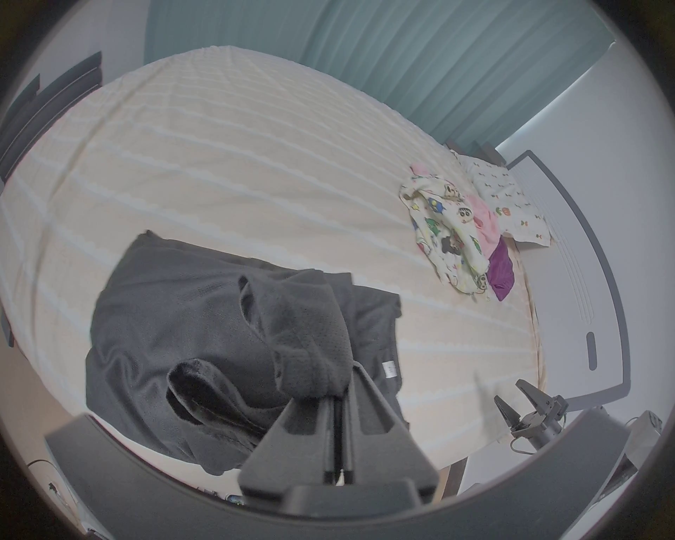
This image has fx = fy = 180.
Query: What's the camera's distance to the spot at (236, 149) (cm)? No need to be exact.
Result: 24 cm.
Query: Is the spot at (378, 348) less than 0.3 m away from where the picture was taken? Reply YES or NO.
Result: YES.
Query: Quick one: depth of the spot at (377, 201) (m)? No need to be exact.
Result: 0.34 m.
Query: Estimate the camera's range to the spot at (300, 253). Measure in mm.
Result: 224 mm.
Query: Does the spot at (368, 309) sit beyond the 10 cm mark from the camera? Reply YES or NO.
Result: YES.
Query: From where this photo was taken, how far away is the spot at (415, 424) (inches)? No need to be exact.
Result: 8 in.
